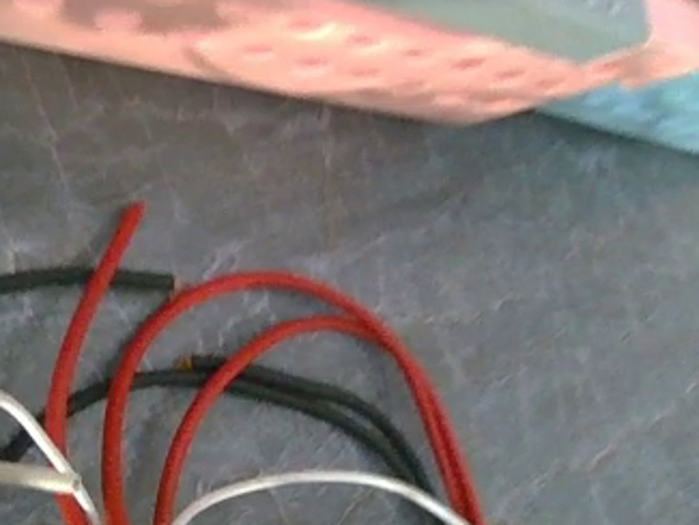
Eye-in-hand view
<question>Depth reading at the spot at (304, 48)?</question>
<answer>The camera is 160 millimeters from the spot at (304, 48).</answer>
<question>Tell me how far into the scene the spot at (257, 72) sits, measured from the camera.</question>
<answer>Maybe 174 millimeters.</answer>
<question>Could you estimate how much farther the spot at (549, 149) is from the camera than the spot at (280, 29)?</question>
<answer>It's 128 millimeters farther away.</answer>
